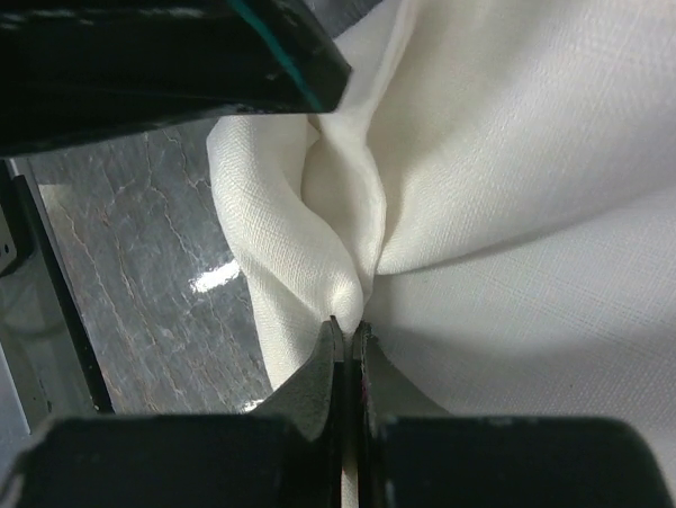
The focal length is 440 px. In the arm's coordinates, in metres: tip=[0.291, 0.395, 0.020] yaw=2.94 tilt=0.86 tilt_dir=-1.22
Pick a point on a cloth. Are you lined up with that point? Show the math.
Cloth: at (511, 175)
Where the gripper would land if lowered straight down: (365, 326)
Error right in the image ~ 0.050 m
Error up in the image ~ 0.051 m
Image right, in the arm's axes = (cos(yaw), sin(yaw)) = (cos(2.94), sin(2.94)) = (-0.980, 0.200)
Image up, in the arm's axes = (-sin(yaw), cos(yaw)) = (-0.200, -0.980)
Move = error right * image right + error up * image up = 0.050 * (-0.980, 0.200) + 0.051 * (-0.200, -0.980) = (-0.059, -0.040) m
Target = tip + move = (0.291, 0.395) + (-0.059, -0.040) = (0.232, 0.355) m
Distance to move = sqrt((-0.059)**2 + (-0.040)**2) = 0.071 m
Lined up (within 0.02 m)? 0.071 >= 0.02, so no
